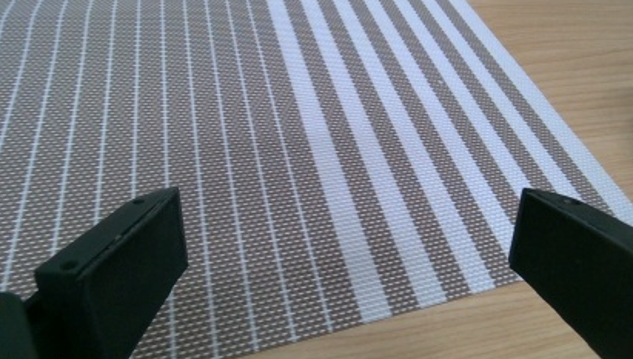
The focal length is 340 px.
Prompt: What's the camera's distance to the placemat at column 284, row 150?
Response: 153 mm.

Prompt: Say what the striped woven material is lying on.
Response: The striped woven material is lying on a light wood-grain surface.

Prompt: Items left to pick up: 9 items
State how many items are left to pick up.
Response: 9 items

Prompt: Compute the depth of the spot at pixel column 522, row 164 in camera coordinates.
Response: 168 mm.

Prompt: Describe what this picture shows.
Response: A brown and white striped woven placemat lies on a light wood-grain surface, with two black gripper fingers at the lower left and right.

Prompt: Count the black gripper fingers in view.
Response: Two gripper fingers.

